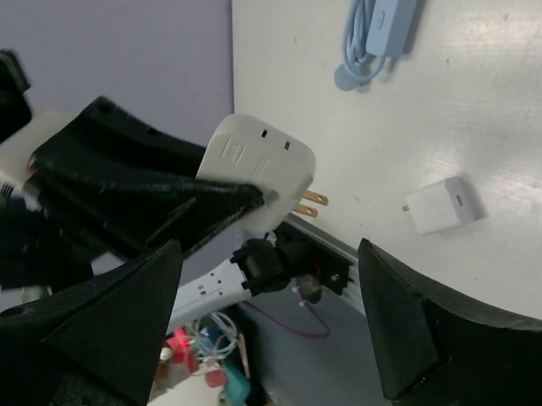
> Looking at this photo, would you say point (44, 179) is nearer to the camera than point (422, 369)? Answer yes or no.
No
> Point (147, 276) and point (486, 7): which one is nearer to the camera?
Point (147, 276) is closer.
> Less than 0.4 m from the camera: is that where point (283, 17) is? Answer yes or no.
No
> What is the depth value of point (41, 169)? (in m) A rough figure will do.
About 0.19 m.
